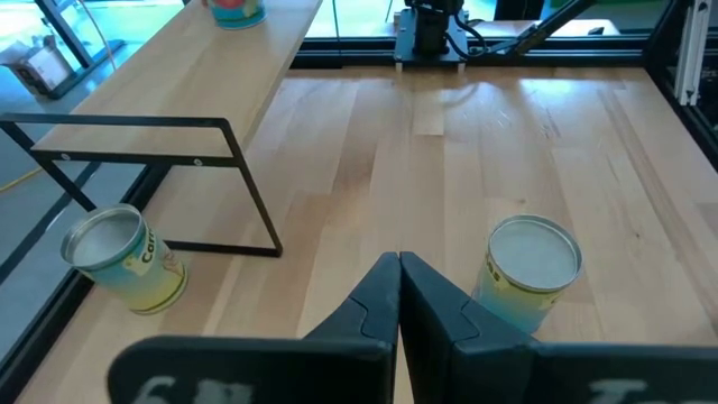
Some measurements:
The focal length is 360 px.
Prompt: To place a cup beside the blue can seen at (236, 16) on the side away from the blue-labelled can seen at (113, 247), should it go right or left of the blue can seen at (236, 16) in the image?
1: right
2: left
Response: 1

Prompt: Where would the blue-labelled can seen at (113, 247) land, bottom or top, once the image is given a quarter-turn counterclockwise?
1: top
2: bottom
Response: 2

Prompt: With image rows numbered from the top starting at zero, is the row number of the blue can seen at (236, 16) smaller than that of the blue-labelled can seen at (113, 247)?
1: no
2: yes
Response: 2

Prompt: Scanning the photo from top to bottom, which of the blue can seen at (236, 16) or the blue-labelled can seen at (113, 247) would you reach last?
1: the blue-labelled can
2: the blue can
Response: 1

